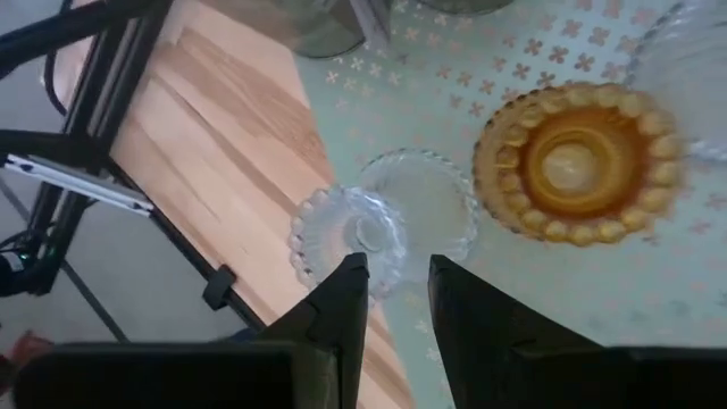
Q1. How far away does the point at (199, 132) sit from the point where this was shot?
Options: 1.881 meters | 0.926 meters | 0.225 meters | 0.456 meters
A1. 0.456 meters

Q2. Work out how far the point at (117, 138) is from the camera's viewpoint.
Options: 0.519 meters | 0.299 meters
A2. 0.519 meters

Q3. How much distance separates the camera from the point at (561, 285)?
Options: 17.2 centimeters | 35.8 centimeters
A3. 17.2 centimeters

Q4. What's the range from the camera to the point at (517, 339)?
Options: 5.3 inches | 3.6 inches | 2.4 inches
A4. 2.4 inches

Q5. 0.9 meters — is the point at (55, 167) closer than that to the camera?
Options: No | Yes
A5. Yes

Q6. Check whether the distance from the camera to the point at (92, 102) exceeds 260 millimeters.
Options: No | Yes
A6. Yes

